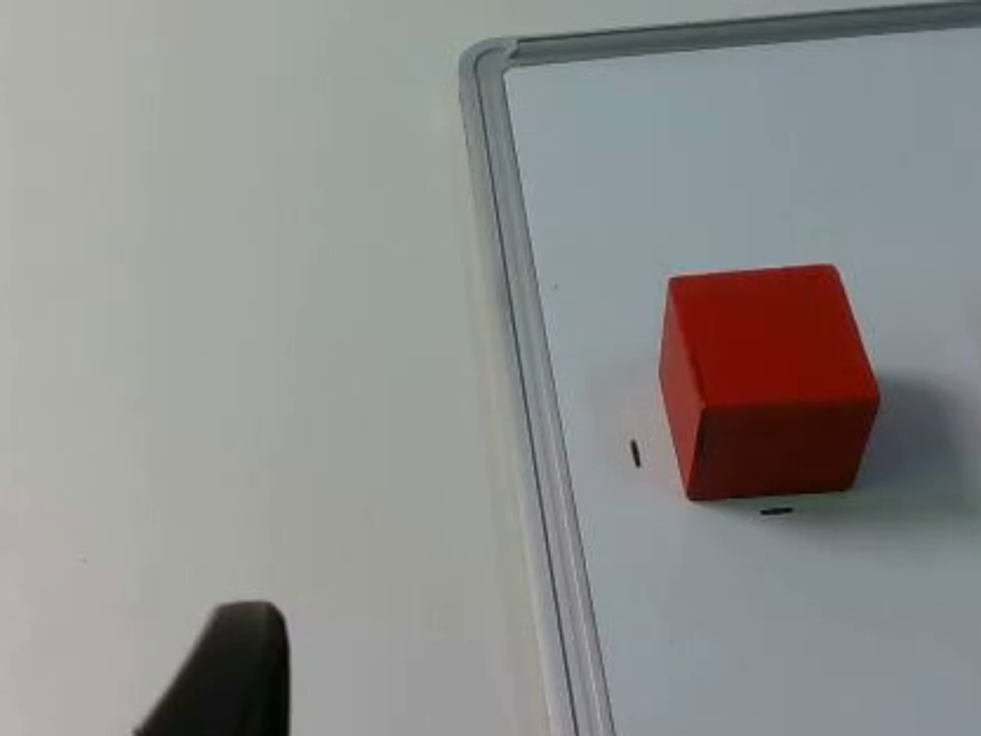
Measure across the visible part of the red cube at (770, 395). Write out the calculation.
Real size ≈ 6.8 cm
Opposite edges: (760, 268), (778, 493)
Size in pixels = √((778 - 760)² + (493 - 268)²) = 226 px
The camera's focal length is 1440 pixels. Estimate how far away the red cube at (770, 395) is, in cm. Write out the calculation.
Depth = focal length × real size / size in pixels = 1440 × 6.8 / 226 = 43.3 cm
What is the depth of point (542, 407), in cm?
47.5
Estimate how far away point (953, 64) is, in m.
0.57
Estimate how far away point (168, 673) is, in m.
0.42
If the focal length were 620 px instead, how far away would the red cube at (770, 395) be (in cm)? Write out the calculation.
Depth = focal length × real size / size in pixels = 620 × 6.8 / 226 = 18.7 cm
